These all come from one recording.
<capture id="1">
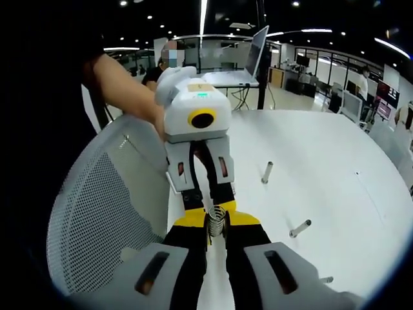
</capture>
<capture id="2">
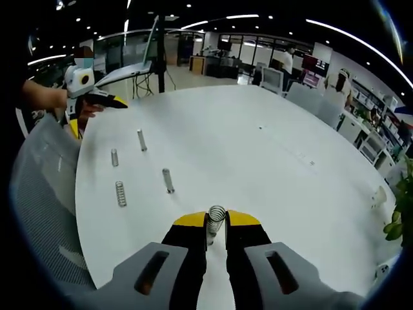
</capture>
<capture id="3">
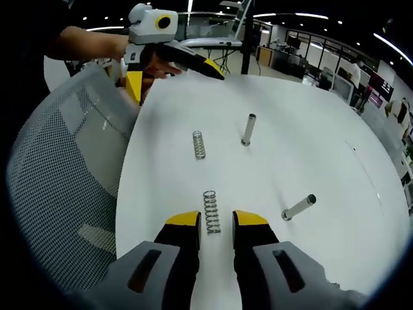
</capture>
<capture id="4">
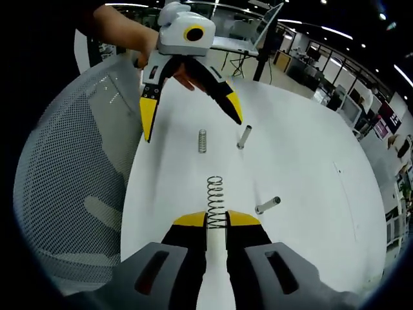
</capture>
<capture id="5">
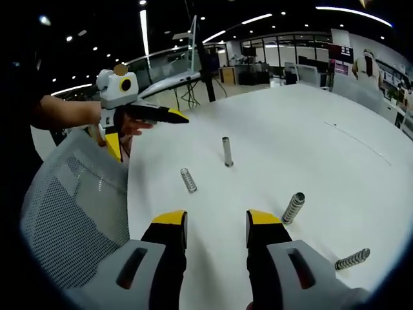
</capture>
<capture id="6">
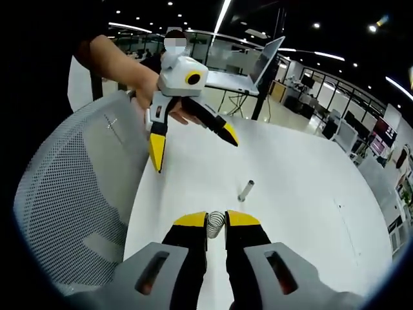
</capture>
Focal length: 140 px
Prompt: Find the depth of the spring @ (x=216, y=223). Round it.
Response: about 11 cm

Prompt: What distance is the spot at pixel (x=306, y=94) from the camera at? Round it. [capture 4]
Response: about 314 cm

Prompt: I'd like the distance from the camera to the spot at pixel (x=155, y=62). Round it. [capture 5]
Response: about 438 cm

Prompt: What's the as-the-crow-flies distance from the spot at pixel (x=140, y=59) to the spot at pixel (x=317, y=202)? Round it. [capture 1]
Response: about 640 cm

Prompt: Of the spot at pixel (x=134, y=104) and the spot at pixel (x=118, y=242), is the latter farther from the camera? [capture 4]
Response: no

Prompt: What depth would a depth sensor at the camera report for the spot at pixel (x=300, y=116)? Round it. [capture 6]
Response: about 408 cm

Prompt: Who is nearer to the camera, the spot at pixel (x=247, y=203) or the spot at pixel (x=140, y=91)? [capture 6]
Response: the spot at pixel (x=140, y=91)

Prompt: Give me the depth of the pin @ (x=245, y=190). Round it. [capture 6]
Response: about 25 cm

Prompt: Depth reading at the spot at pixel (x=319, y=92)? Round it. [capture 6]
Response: about 401 cm

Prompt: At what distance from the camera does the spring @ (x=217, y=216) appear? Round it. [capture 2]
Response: about 12 cm

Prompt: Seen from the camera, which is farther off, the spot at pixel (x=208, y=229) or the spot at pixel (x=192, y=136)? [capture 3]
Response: the spot at pixel (x=192, y=136)

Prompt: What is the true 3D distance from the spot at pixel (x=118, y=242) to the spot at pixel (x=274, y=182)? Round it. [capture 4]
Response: about 32 cm

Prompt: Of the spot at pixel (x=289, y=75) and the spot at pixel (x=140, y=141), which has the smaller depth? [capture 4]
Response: the spot at pixel (x=140, y=141)

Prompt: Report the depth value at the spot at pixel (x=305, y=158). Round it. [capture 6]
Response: about 46 cm

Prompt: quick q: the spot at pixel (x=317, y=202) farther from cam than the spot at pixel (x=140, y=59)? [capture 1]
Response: no

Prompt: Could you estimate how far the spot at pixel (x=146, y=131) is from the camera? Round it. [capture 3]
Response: about 25 cm

